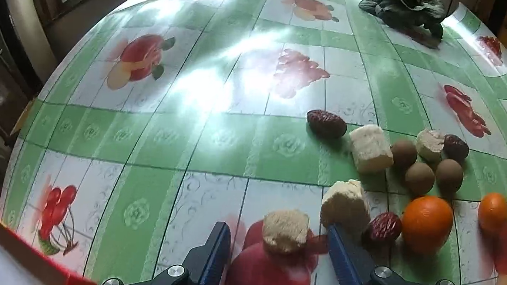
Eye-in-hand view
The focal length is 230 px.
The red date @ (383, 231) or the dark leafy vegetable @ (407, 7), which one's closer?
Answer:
The red date.
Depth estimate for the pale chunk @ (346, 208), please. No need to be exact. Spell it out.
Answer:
Twelve centimetres.
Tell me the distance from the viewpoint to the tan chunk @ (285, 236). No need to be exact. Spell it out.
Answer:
Twelve centimetres.
